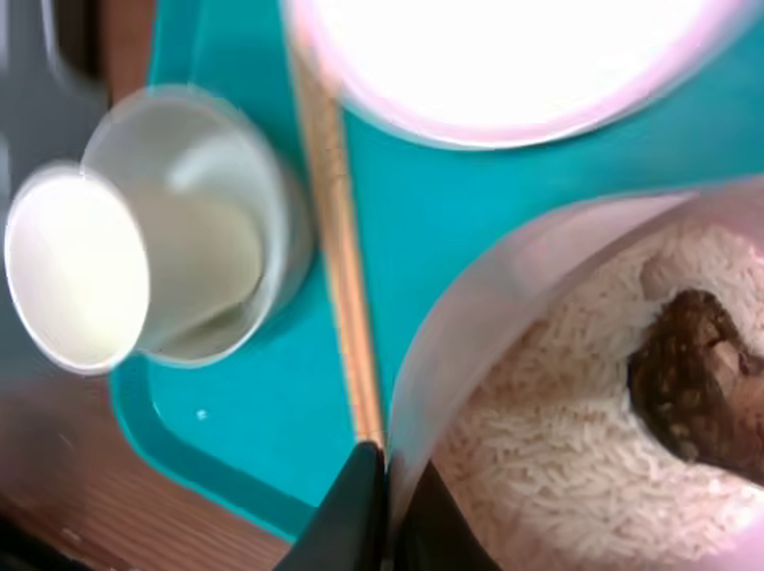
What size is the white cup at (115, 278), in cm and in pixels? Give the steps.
True span ≈ 9.3 cm
Opposite edges: (4, 253), (232, 305)
Apparent span = √((232 − 4)² + (305 − 253)²) = 234 px
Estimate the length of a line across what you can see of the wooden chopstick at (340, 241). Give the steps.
True span ≈ 1.9 cm
Opposite edges: (320, 245), (358, 239)
Apparent span = √((358 − 320)² + (245 − 239)²) = 38 px
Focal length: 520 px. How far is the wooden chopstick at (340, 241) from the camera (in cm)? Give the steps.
Distance = focal length × true span ÷ apparent span = 520 × 1.9 ÷ 38 = 26.0 cm
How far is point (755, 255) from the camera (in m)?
0.120
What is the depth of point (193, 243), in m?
0.193
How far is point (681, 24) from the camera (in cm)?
17.9
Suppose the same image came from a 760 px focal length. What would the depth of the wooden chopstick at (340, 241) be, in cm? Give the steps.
Distance = focal length × true span ÷ apparent span = 760 × 1.9 ÷ 38 = 38.0 cm
